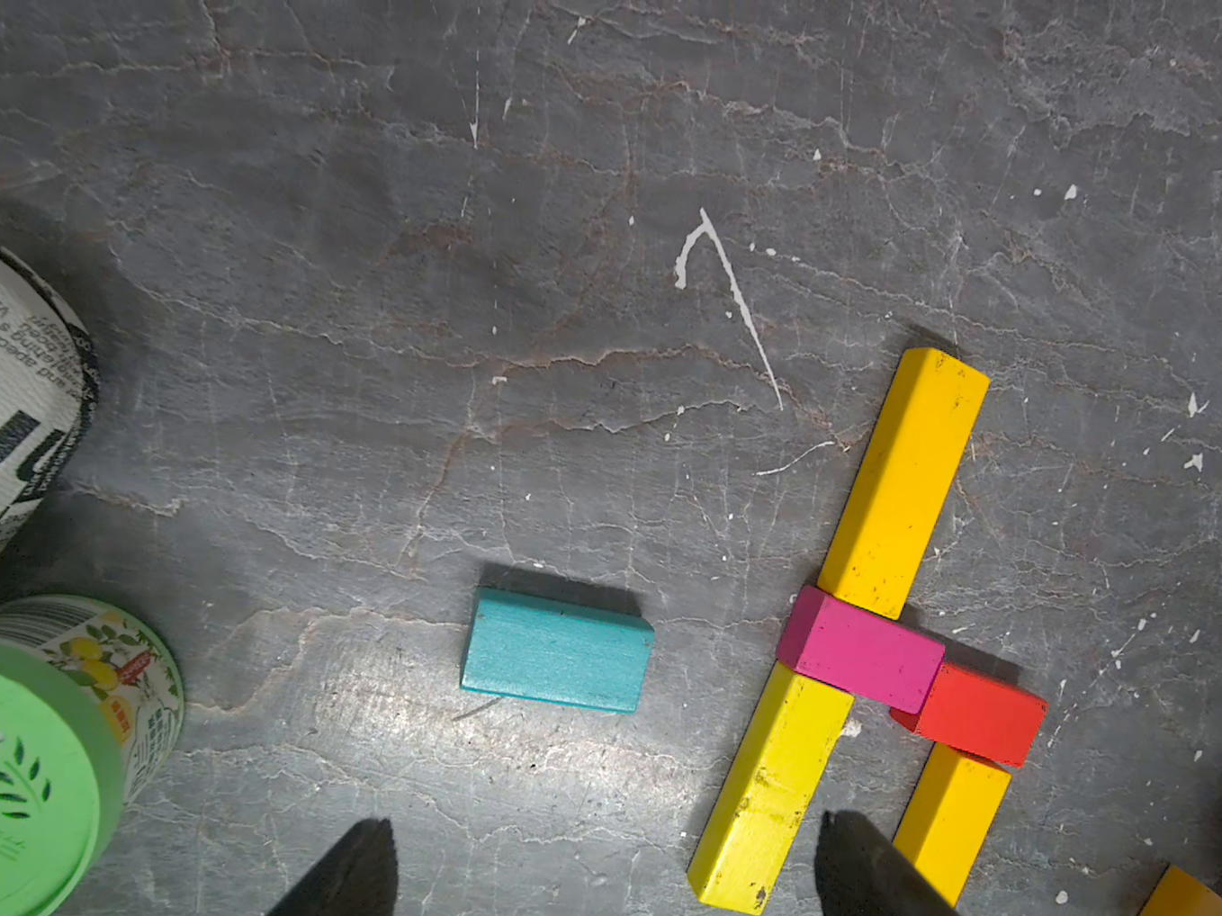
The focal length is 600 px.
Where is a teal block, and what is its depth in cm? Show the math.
Location: (547, 650)
Opposite edges: (469, 637), (646, 670)
Size in pixels = √((646 − 469)² + (670 − 637)²) = 180 px
True size ≈ 6.0 cm
Distance from the camera = focal length × true size / size in pixels = 600 × 6.0 / 180 = 20.0 cm
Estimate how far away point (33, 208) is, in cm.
16.0
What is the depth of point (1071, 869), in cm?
29.1
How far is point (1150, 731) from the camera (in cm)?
28.9
